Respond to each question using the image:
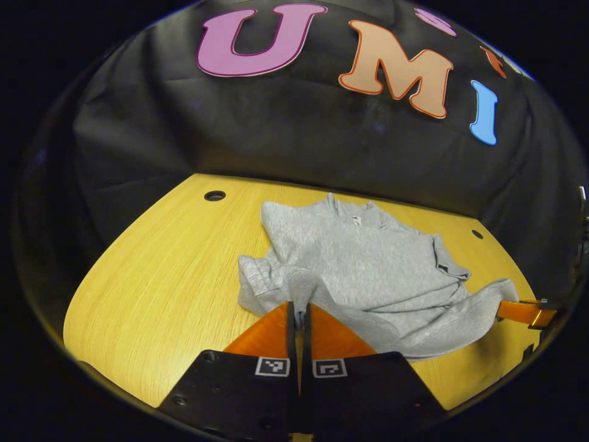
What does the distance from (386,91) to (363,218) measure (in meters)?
0.356

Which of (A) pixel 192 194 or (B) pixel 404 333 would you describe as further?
(A) pixel 192 194

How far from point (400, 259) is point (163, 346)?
1.247 feet

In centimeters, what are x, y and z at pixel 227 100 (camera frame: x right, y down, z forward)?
(-16.7, -33.5, 37.5)

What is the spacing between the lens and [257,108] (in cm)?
39.1

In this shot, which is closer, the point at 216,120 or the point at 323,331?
the point at 323,331

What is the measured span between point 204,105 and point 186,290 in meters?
0.473

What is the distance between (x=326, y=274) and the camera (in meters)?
0.255

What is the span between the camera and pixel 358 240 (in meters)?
0.323

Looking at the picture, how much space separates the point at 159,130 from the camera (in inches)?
15.83

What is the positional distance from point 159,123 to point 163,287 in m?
0.493

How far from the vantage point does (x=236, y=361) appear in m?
0.060

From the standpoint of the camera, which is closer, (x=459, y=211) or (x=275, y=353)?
(x=275, y=353)

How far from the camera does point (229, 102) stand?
38.1cm

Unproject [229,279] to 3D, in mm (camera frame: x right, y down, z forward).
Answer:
(-90, 91, 250)

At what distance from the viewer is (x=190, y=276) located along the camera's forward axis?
0.793 ft

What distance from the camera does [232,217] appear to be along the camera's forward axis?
0.382 metres

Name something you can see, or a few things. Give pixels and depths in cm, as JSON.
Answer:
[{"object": "yellow wooden table", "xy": [156, 288], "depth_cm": 20.9}, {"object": "grey sweatshirt", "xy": [358, 258], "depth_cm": 29.0}]
